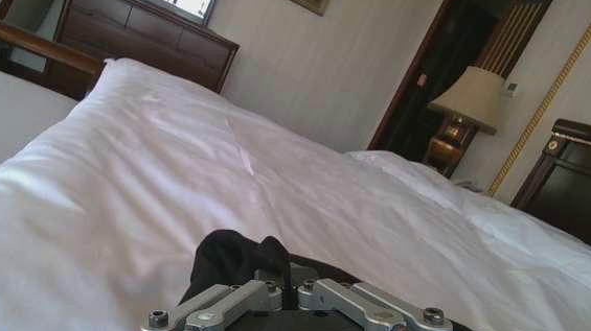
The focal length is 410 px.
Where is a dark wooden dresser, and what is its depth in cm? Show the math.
Location: (106, 23)
Edges: (64, 5), (227, 72)
Apparent size = √((227 − 64)² + (72 − 5)²) = 176 px
Actual size ≈ 113.0 cm
Distance = focal length × actual size ÷ apparent size = 410 × 113.0 ÷ 176 = 263.2 cm
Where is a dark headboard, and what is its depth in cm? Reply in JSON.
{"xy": [557, 191], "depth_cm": 206.7}
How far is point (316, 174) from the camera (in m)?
0.928
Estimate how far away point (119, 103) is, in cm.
80.7
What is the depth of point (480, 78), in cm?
240.2
